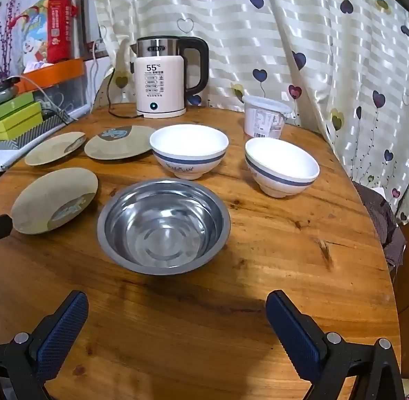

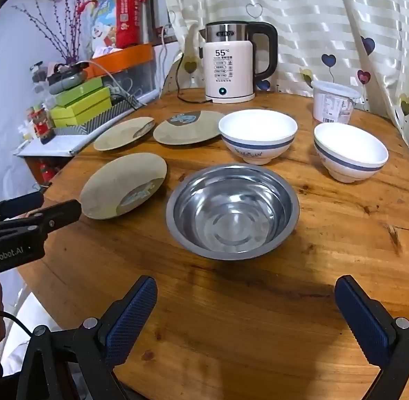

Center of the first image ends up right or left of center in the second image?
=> right
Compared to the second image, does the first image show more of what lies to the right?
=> yes
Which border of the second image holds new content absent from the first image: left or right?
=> left
